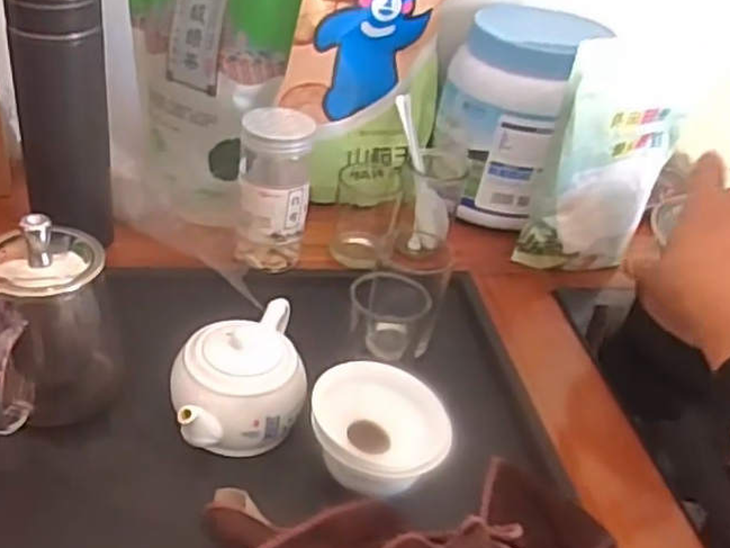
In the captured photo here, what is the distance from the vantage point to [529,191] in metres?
0.677

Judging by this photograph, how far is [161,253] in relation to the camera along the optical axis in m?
0.658

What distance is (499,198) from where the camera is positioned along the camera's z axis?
684 millimetres

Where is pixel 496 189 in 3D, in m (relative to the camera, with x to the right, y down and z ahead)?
(0.099, -0.063, 0.682)

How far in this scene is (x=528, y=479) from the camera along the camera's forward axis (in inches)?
20.04

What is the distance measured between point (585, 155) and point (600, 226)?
0.064m

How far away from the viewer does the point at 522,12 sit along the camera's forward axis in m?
0.685

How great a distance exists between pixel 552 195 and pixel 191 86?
0.287 m

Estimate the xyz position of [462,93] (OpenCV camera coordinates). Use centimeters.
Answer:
(6.9, -13.8, 67.5)

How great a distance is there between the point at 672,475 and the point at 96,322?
1.344 feet

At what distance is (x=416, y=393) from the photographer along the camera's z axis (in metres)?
0.482

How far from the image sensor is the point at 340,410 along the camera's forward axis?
1.542 feet

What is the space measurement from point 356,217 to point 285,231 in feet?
0.230

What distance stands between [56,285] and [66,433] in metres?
0.096

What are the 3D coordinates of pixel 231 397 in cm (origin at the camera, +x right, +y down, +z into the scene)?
(-8.2, 7.5, 45.9)

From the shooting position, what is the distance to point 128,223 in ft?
2.102

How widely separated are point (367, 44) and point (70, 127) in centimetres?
25.0

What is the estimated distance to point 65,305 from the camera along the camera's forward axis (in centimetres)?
46.8
